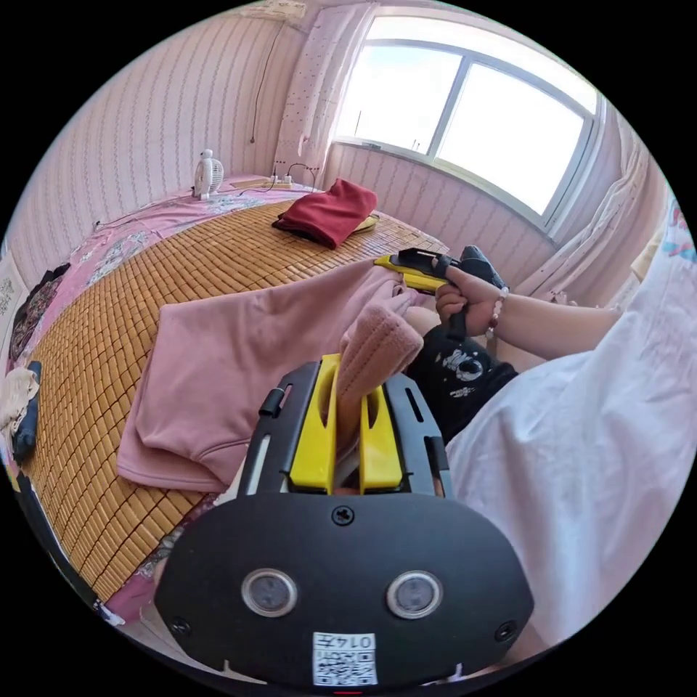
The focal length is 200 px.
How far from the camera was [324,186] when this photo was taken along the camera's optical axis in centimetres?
161.1

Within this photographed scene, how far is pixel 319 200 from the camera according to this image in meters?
0.629

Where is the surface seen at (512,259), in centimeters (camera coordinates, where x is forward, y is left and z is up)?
(116.4, -122.6, 72.2)

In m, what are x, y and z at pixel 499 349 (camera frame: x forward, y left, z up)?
(1.461, -1.243, 0.041)

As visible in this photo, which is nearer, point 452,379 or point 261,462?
point 261,462

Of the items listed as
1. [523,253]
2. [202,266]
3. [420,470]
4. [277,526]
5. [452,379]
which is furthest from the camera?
[523,253]

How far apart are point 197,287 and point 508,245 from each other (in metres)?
1.834

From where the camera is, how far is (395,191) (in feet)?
4.441

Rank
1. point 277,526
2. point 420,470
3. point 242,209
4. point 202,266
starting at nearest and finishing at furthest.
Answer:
1. point 277,526
2. point 420,470
3. point 202,266
4. point 242,209

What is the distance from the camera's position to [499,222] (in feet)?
3.495

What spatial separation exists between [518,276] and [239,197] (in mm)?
2024

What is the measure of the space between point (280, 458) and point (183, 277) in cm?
64.3

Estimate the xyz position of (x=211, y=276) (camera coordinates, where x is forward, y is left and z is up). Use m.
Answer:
(0.462, 0.389, 0.216)

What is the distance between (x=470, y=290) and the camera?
0.237m

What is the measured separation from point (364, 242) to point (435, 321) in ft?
1.593

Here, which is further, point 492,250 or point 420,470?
point 492,250

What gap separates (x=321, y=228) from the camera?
58.9 centimetres

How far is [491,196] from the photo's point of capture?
97.9 centimetres

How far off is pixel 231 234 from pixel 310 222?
1.013ft

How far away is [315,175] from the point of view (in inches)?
55.41

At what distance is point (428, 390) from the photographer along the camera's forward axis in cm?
33.5

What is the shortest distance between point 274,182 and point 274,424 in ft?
5.353

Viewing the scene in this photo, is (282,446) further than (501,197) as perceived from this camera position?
No
